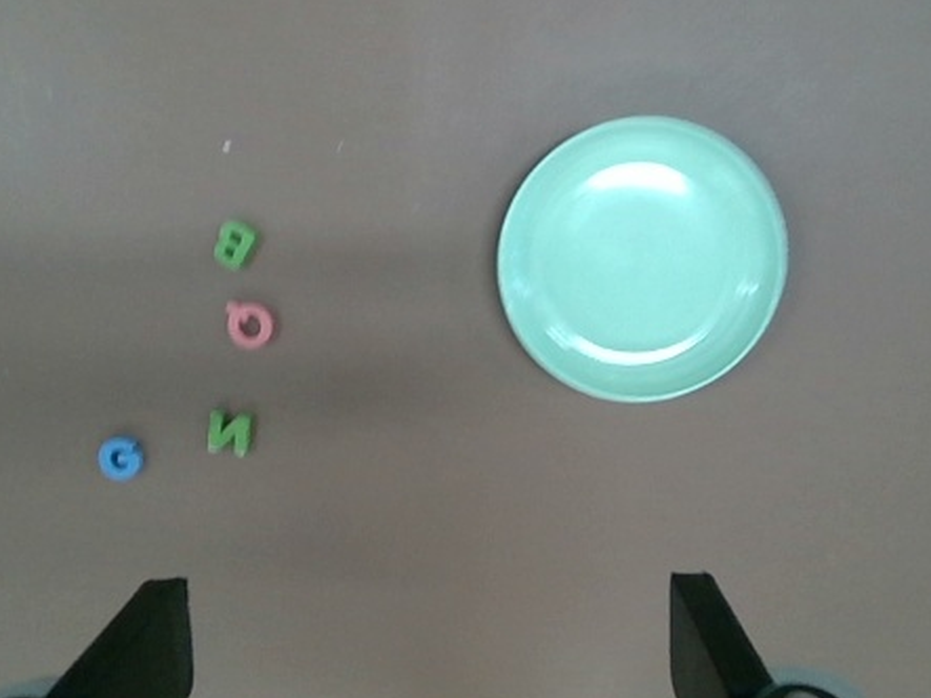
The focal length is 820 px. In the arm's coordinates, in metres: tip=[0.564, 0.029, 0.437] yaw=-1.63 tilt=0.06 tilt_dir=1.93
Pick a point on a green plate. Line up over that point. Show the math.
Green plate: at (644, 236)
Where the gripper would land: (494, 292)
Offset right in the image ≈ 0.109 m
Offset up in the image ≈ 0.039 m
Image right, in the arm's axes = (cos(yaw), sin(yaw)) = (cos(-1.63), sin(-1.63)) = (-0.059, -0.998)
Image up, in the arm's axes = (-sin(yaw), cos(yaw)) = (0.998, -0.059)
Move = offset right · image right + offset up · image up = 0.109 · (-0.059, -0.998) + 0.039 · (0.998, -0.059) = (0.032, -0.111) m
New position = tip + move = (0.564, 0.029) + (0.032, -0.111) = (0.596, -0.082) m
Distance to move = √(0.032² + (-0.111)²) = 0.116 m
Lined up before moving (within 0.02 m)? 0.116 ≥ 0.02, so no
